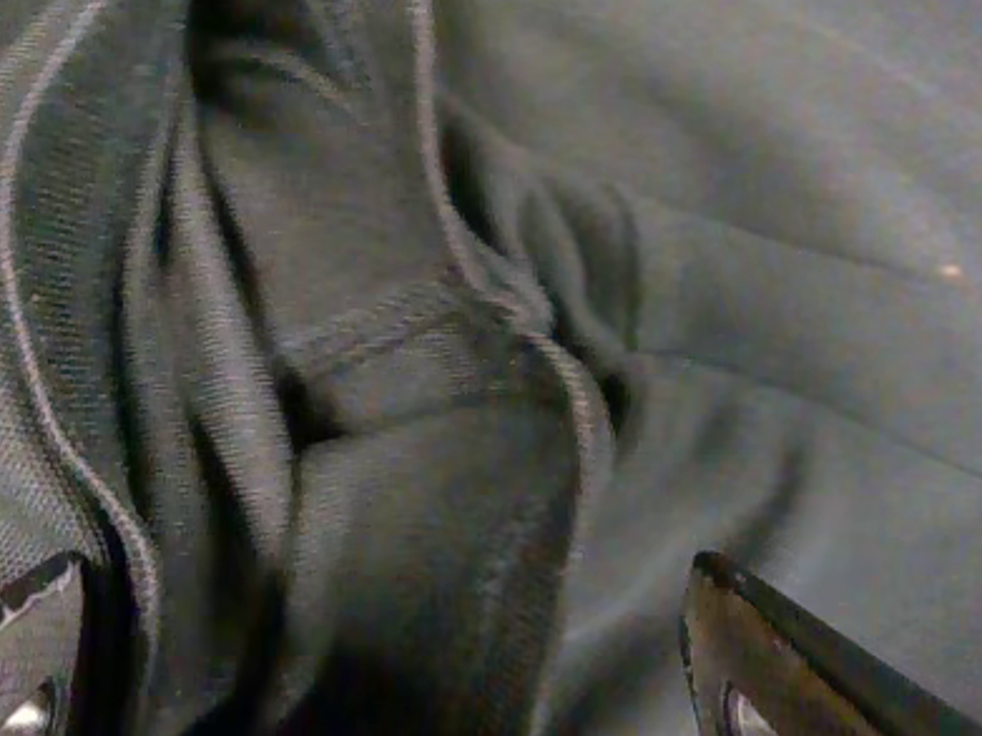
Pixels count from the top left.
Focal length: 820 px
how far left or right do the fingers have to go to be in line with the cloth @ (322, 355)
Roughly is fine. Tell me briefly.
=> 1 cm to the left, roughly.
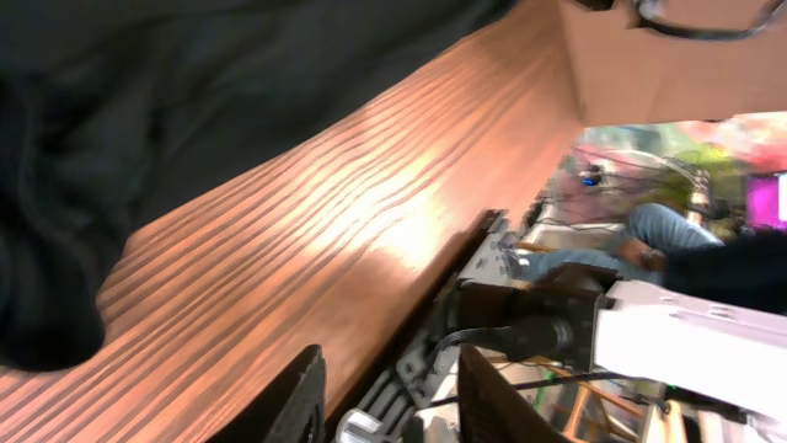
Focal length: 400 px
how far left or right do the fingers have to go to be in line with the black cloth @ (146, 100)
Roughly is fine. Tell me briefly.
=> 14 cm to the left, roughly.
